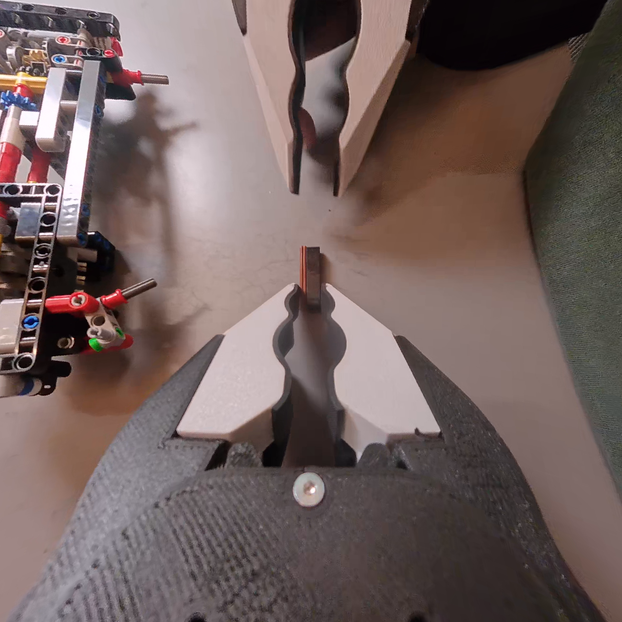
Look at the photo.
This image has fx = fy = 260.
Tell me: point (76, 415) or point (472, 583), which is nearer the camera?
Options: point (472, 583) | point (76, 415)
point (472, 583)
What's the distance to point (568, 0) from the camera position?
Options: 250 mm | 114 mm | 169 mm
169 mm
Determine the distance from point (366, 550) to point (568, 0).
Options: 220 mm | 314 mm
314 mm
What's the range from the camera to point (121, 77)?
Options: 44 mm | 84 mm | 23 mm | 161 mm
161 mm
